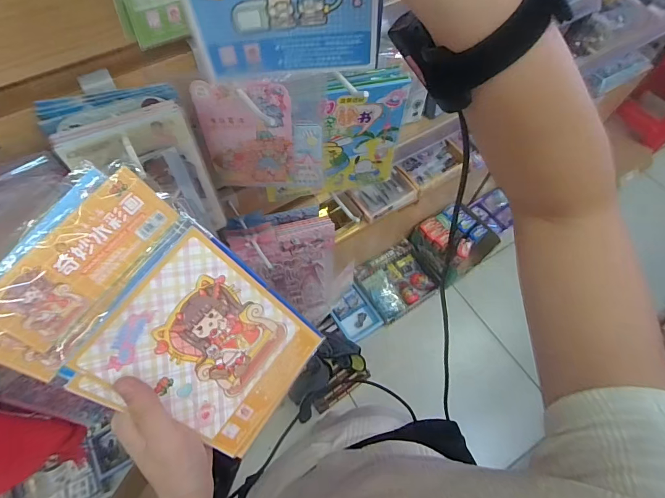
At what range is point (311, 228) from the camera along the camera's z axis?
0.582 m

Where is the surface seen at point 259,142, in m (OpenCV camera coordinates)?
(-0.081, -0.117, 0.408)

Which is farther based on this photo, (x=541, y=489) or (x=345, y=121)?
(x=345, y=121)

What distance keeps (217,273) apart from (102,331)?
0.076m

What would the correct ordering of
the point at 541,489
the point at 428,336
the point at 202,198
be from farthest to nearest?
1. the point at 428,336
2. the point at 202,198
3. the point at 541,489

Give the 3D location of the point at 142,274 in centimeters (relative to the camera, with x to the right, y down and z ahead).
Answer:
(-12.0, 1.6, 23.2)

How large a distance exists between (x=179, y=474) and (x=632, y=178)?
8.501 feet

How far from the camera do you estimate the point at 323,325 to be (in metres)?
1.394

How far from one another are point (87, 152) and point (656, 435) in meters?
0.427

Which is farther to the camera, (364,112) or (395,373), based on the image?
(395,373)

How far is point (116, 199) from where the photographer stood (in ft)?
0.709

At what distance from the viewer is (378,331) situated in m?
1.569

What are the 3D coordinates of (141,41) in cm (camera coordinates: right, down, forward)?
(-14.7, -16.0, 27.6)

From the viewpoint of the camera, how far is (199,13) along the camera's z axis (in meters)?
0.211

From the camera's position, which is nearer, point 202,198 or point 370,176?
point 202,198

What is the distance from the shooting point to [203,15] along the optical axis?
212mm

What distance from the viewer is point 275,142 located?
0.409 m

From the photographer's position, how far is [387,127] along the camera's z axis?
0.471 m

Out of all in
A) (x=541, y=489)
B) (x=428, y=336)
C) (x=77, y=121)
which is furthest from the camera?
(x=428, y=336)

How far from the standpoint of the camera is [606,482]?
21.1 cm

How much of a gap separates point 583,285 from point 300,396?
1170mm

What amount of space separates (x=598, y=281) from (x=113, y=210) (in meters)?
0.304

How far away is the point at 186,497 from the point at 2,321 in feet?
0.527
